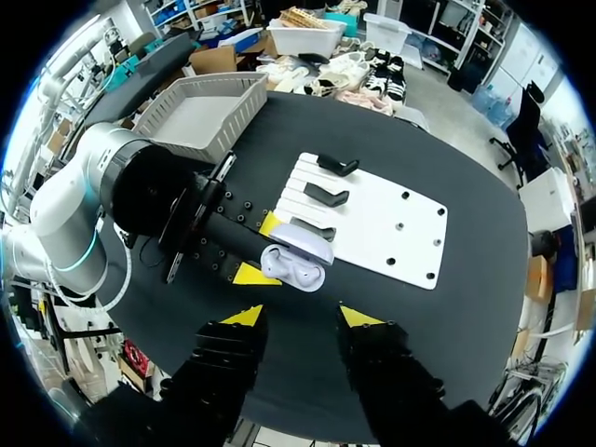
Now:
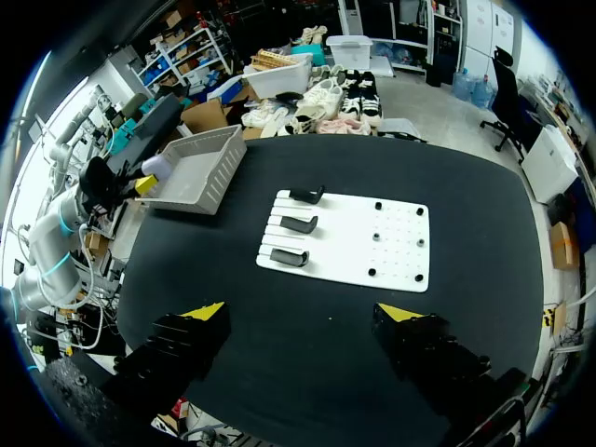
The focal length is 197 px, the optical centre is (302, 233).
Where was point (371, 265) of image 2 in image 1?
[391, 254]
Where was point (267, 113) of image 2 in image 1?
[286, 69]
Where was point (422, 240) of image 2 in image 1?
[439, 240]
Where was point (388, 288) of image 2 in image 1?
[402, 280]
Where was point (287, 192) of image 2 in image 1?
[314, 156]
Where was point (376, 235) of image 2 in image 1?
[401, 224]
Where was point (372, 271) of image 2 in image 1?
[392, 260]
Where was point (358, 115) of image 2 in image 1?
[381, 96]
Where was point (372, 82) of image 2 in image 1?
[400, 68]
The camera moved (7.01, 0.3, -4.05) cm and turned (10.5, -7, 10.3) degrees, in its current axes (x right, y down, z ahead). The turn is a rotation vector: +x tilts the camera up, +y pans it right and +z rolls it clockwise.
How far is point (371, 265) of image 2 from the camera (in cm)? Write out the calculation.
Match in image 1: (391, 254)
Lens distortion: too large to triangulate
Depth ≈ 30.0 cm
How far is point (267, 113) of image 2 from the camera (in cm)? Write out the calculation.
Match in image 1: (286, 69)
Lens distortion: too large to triangulate
Depth ≈ 88.9 cm
